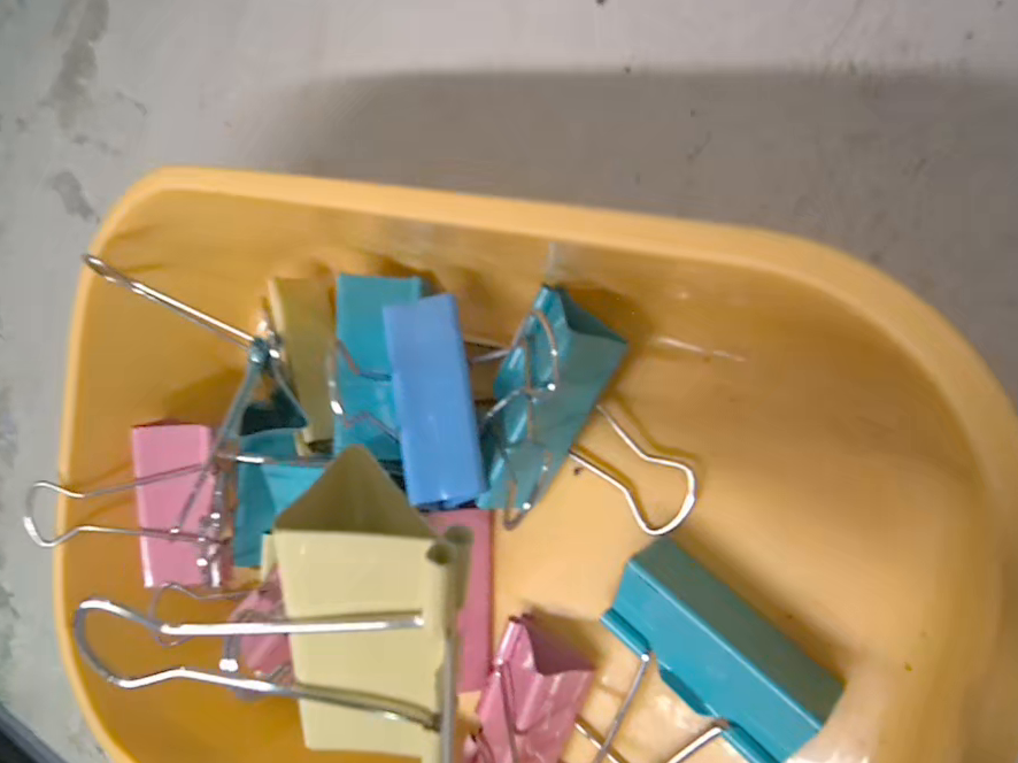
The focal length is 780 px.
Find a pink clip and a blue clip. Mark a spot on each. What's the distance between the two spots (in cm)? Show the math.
Pink clip: at (544, 678), depth ≈ 20.0 cm
Blue clip: at (429, 368), depth ≈ 20.0 cm
Offset in the image plane ≈ 8.0 cm
Depth offset = 20.0 - 20.0 = 0.0 cm
Distance = sqrt(offset in the image plane^2 + depth offset^2) = sqrt(8.0^2 + 0.0^2) = 8.0 cm
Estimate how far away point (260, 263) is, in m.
0.252
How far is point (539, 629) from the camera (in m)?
0.216
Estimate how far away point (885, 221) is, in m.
0.165
